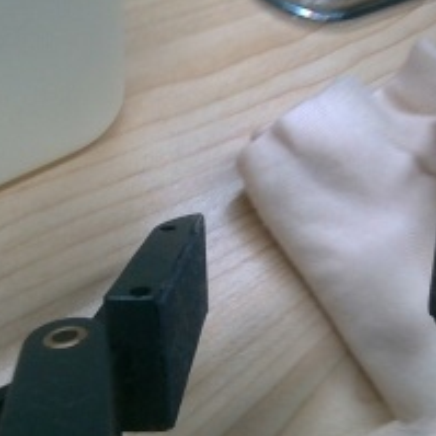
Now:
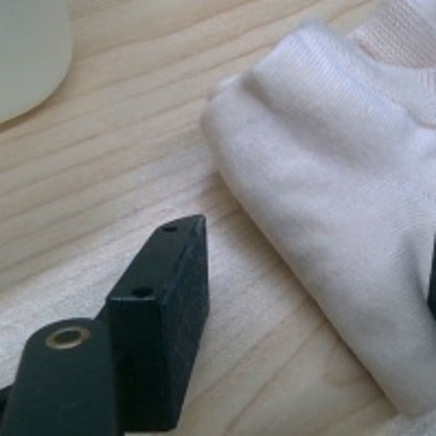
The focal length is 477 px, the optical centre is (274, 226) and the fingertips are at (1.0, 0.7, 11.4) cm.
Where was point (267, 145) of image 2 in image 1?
[291, 184]
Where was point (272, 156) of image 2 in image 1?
[295, 193]
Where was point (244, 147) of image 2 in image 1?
[271, 185]
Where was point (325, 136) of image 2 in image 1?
[340, 175]
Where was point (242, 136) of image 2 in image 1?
[269, 176]
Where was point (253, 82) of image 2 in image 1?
[279, 129]
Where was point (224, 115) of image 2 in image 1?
[255, 158]
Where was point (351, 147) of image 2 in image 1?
[363, 185]
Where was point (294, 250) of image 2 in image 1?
[313, 274]
